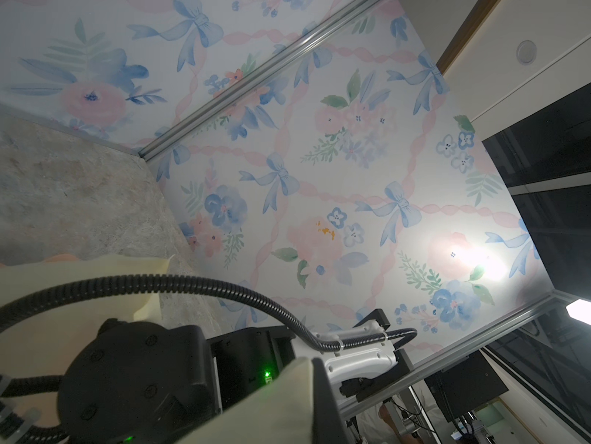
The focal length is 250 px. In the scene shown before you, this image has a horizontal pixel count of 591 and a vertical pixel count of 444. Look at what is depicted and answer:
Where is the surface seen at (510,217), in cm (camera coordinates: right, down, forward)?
(65.5, -1.2, 70.8)

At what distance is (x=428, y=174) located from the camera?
746 mm

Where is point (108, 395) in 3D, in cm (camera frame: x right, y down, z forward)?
(-10.3, 9.0, 14.2)

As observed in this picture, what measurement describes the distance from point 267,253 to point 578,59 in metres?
1.944

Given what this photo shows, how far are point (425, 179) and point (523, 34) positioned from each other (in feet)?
5.121

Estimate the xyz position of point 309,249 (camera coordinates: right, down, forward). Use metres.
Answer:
(0.048, 0.087, 0.816)

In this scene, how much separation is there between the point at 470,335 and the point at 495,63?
192.1 centimetres

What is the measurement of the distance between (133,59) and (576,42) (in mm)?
2060

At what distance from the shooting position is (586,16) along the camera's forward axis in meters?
1.169

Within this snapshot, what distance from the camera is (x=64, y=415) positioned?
0.137 meters

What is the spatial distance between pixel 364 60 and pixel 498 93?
1705mm

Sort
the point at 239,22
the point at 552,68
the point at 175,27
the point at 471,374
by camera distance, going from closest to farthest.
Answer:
1. the point at 175,27
2. the point at 239,22
3. the point at 471,374
4. the point at 552,68

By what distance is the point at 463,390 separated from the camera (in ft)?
2.679

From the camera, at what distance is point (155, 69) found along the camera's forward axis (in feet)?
2.096

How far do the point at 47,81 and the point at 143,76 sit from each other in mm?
174

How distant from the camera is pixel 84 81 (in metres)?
0.577

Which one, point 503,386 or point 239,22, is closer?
point 239,22

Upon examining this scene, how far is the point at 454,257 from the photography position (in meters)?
0.739

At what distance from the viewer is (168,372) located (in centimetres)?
15.4

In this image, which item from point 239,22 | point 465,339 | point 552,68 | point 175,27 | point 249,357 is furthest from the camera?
point 552,68

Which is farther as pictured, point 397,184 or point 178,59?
point 397,184

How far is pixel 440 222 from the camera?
0.741 m

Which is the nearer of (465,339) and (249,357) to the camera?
(249,357)
